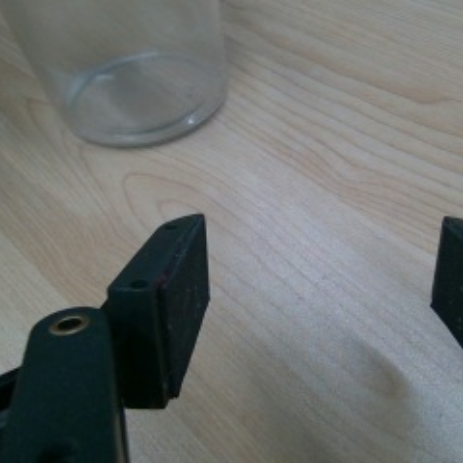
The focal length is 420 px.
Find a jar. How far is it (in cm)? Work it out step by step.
Location: (132, 72)
Edge pixels: (37, 73), (226, 73)
Size in the image = 226 - 37 = 189 px
True size ≈ 7.2 cm
Depth = focal length × true size / size in the image = 420 × 7.2 / 189 = 16.0 cm
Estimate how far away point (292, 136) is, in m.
0.179
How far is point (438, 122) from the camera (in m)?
0.184
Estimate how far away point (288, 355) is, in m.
0.122
